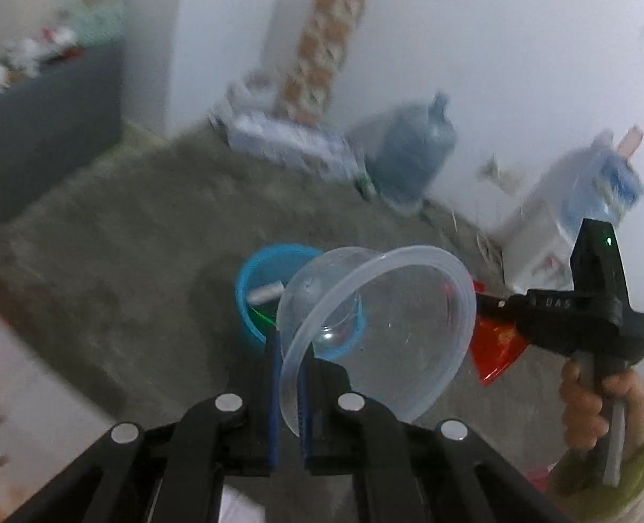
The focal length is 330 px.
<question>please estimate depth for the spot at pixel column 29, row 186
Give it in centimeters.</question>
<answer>roughly 66.9 centimeters</answer>
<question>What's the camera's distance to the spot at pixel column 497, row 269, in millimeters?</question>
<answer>roughly 1321 millimeters</answer>
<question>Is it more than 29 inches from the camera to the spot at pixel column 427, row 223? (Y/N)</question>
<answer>Y</answer>
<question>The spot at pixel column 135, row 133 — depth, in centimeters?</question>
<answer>roughly 105.2 centimeters</answer>
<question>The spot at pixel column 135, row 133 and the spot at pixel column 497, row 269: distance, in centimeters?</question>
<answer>roughly 159.9 centimeters</answer>
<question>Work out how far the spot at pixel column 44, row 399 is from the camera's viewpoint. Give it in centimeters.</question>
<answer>roughly 16.3 centimeters</answer>
